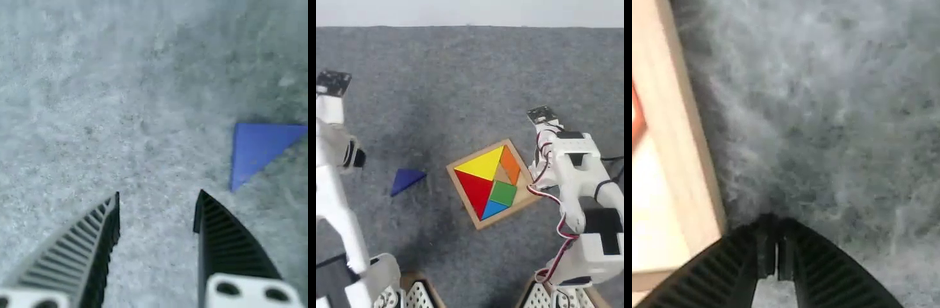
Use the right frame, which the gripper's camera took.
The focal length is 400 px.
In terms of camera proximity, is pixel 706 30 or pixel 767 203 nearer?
pixel 706 30

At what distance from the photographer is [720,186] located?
0.379 feet

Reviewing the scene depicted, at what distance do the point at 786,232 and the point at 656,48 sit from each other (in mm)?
60

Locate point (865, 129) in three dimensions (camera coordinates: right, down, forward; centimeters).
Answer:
(2.1, -0.7, 10.6)

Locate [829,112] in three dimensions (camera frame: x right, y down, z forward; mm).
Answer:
(11, -11, 105)

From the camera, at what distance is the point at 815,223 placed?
12.0 centimetres

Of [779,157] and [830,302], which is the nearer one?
[830,302]

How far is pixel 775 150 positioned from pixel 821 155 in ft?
0.042

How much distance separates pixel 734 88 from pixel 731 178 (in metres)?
0.027

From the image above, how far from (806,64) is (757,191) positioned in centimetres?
3.9

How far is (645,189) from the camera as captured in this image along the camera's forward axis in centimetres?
11.5

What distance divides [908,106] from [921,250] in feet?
0.153

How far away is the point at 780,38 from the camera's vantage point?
9.7 centimetres

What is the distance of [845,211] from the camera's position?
11.7cm

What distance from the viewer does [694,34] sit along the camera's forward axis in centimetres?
9.8

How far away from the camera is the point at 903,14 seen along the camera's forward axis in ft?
0.307

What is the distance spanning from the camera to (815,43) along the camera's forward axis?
0.097m

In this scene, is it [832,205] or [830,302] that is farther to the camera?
[832,205]

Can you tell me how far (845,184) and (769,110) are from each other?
0.100 feet

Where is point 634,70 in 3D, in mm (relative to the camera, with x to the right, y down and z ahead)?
(-35, -20, 94)

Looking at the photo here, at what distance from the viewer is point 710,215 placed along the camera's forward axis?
108 millimetres
